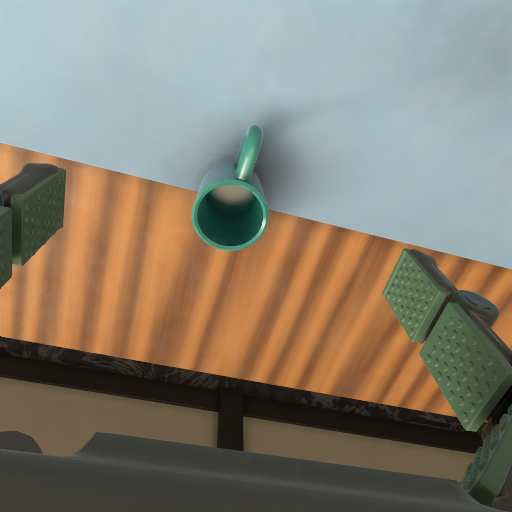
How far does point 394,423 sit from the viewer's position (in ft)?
5.22

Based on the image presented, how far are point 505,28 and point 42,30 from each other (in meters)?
0.33

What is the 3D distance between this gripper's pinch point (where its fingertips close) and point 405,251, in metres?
0.07

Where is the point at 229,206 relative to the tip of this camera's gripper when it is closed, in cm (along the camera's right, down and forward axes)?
(-1.6, -3.4, 18.1)

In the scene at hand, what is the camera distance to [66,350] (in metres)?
1.38

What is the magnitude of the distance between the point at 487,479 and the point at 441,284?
0.08 metres

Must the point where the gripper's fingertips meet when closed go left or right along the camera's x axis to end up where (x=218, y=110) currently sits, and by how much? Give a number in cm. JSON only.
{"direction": "left", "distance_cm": 2.2}

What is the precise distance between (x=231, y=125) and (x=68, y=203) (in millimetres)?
161

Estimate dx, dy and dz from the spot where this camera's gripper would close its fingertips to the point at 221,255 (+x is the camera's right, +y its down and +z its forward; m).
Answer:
(-0.026, 0.007, 0.223)

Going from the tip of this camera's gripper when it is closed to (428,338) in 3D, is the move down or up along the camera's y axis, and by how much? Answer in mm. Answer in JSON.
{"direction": "down", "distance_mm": 37}

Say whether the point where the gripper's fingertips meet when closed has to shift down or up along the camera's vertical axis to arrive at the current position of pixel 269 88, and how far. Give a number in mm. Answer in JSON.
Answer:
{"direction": "up", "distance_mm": 120}

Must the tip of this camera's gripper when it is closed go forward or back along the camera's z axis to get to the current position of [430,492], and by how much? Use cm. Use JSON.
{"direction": "back", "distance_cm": 11.4}

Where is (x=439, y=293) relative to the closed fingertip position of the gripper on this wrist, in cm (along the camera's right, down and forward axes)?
(7.2, 2.1, -2.3)

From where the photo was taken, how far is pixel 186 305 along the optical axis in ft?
1.37

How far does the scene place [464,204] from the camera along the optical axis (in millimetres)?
365

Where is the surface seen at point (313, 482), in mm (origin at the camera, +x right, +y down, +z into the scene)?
(7, 28, 52)

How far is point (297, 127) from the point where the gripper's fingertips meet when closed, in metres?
0.19

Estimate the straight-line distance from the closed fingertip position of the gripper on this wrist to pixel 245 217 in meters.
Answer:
0.18

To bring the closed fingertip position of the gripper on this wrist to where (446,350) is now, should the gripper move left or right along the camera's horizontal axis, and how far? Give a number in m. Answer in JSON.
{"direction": "right", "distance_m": 0.070}

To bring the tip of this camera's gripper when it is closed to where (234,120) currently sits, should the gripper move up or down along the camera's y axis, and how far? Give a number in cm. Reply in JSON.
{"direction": "up", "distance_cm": 9.9}
